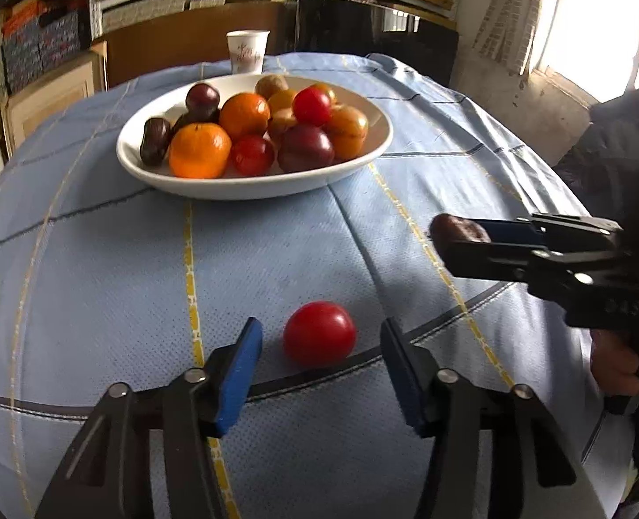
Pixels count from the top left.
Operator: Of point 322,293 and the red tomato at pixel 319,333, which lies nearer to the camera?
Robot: the red tomato at pixel 319,333
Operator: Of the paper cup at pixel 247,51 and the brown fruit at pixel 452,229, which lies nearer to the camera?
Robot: the brown fruit
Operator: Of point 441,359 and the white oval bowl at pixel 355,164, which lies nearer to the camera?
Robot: point 441,359
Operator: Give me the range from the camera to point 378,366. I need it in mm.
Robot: 130 mm
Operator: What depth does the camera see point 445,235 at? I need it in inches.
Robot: 5.2 in
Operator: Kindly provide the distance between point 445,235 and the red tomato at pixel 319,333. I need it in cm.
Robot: 8.1 cm
